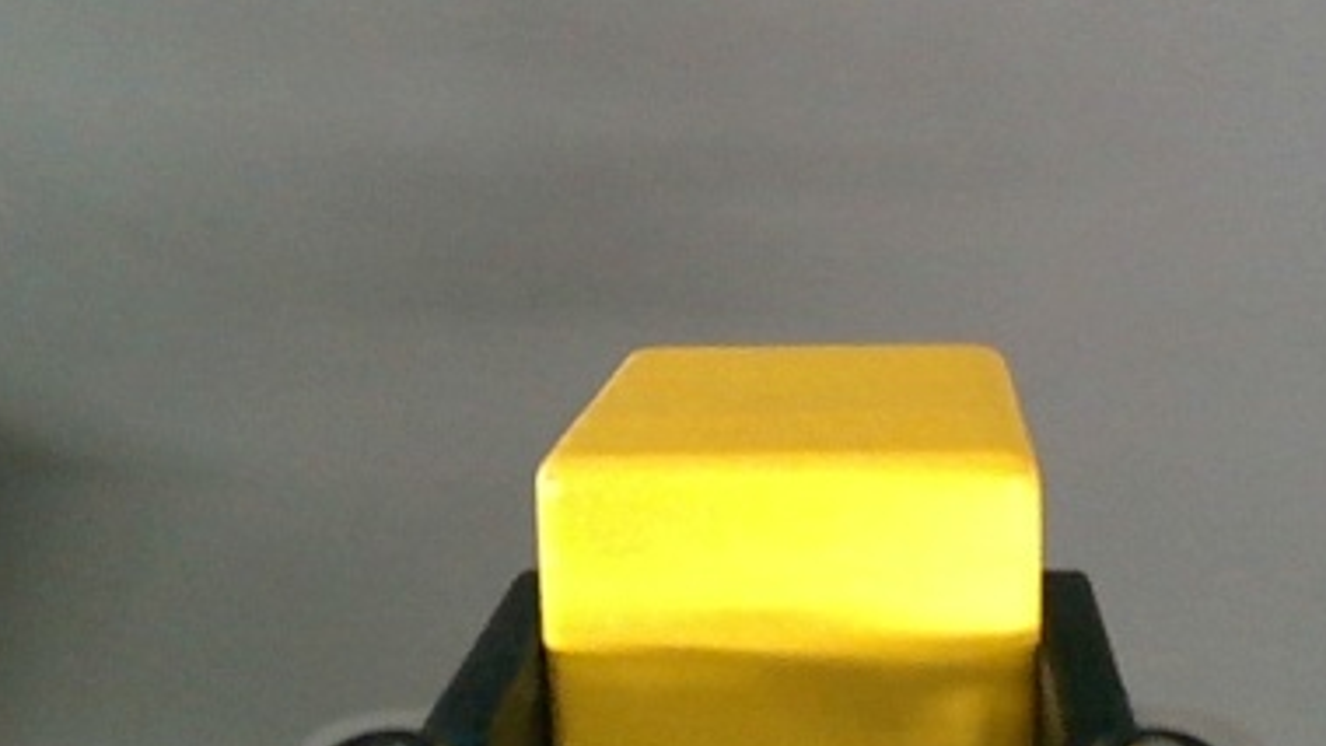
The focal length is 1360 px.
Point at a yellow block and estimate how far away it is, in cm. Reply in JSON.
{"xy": [788, 534], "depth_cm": 13.0}
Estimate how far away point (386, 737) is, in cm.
12.1
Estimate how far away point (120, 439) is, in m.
0.519
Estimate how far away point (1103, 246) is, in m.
0.455
